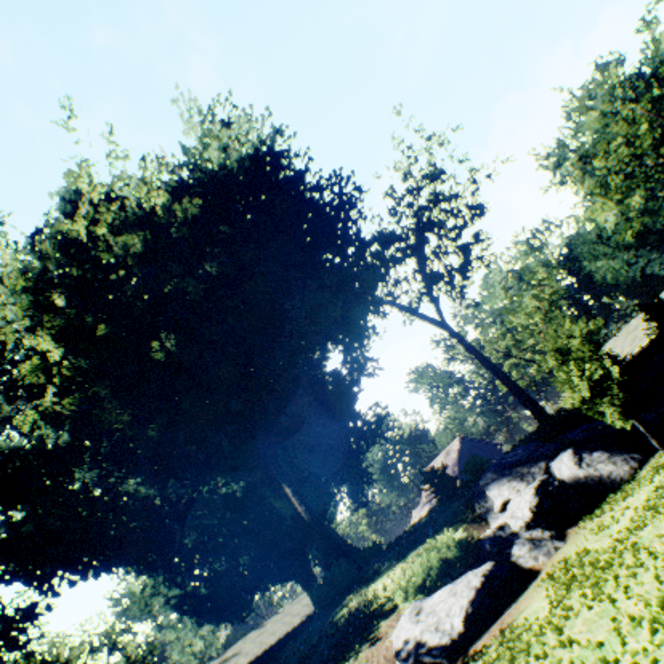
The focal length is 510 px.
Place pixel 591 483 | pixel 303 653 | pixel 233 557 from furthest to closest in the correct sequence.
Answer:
pixel 233 557, pixel 303 653, pixel 591 483

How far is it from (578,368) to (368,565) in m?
15.0

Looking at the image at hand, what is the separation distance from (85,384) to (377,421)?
79.1 feet

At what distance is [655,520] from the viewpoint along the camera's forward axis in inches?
390

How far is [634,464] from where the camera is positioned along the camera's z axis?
634 inches

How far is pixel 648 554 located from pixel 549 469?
31.3 ft

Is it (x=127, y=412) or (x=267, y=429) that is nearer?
(x=127, y=412)

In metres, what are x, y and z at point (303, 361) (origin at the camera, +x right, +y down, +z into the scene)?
(-2.12, 2.38, 39.13)

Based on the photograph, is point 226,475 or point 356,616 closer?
point 356,616

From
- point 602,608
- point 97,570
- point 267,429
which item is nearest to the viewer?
point 602,608

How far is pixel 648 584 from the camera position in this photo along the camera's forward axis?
286 inches

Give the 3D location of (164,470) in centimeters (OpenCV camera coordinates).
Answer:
(-933, 780, 2824)

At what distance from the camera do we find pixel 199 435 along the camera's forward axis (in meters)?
26.4

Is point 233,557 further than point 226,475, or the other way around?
point 233,557

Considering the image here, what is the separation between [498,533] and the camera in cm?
1523

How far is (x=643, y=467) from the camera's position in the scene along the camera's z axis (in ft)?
51.9

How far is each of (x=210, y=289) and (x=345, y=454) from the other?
28.0m

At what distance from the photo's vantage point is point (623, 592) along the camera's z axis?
7544 mm

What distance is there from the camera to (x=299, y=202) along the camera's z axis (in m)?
31.0

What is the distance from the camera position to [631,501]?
12.9 meters

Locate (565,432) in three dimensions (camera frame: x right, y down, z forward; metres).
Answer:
(9.97, 4.31, 21.25)

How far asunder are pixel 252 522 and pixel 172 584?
27.9 ft

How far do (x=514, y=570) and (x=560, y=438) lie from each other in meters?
7.71
